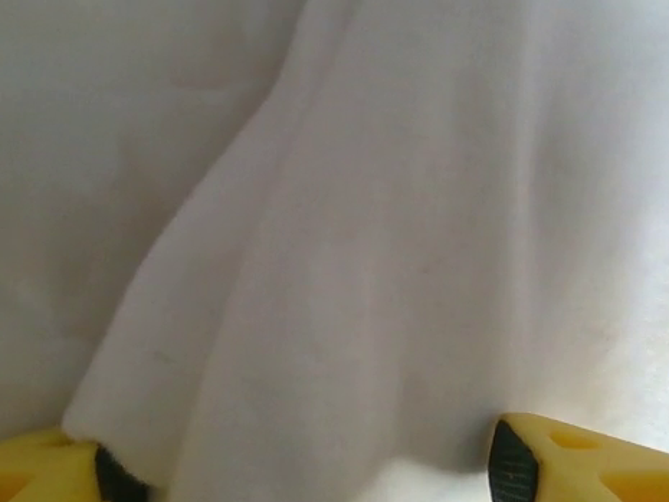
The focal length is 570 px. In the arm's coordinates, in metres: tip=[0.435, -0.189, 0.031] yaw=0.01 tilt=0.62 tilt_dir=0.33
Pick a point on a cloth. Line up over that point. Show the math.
Cloth: at (497, 192)
Where the gripper would land: (317, 438)
Error right in the picture ≈ 0.037 m
Error up in the picture ≈ 0.038 m
Picture right, in the arm's axes = (cos(yaw), sin(yaw)) = (cos(0.01), sin(0.01)) = (1.000, 0.010)
Picture up, in the arm's axes = (-sin(yaw), cos(yaw)) = (-0.010, 1.000)
Move = error right × picture right + error up × picture up = 0.037 × (1.000, 0.010) + 0.038 × (-0.010, 1.000) = (0.037, 0.038) m
Target = tip + move = (0.435, -0.189) + (0.037, 0.038) = (0.472, -0.151) m
Distance to move = √(0.037² + 0.038²) = 0.053 m
Lined up already (within 0.02 m)? 0.053 ≥ 0.02, so no
